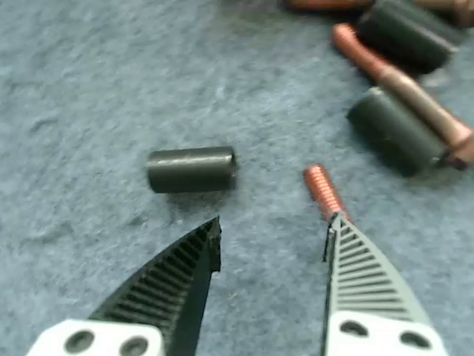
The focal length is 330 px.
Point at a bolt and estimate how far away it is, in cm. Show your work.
Pixel: (324, 193)
Edges: (310, 166), (334, 213)
Apparent span = sqrt((334 - 310)**2 + (213 - 166)**2) = 53 px
True span ~ 2.1 cm
Distance = focal length * true span / apparent span = 330 * 2.1 / 53 = 13.1 cm
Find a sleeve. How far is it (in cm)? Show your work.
Pixel: (191, 169)
Edges: (190, 148), (193, 191)
Apparent span = sqrt((193 - 190)**2 + (191 - 148)**2) = 43 px
True span ~ 1.7 cm
Distance = focal length * true span / apparent span = 330 * 1.7 / 43 = 13.0 cm
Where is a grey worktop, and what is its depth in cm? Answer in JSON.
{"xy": [89, 89], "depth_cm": 16.1}
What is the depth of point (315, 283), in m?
0.133
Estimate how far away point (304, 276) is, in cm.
13.4
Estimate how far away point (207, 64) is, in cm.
15.2
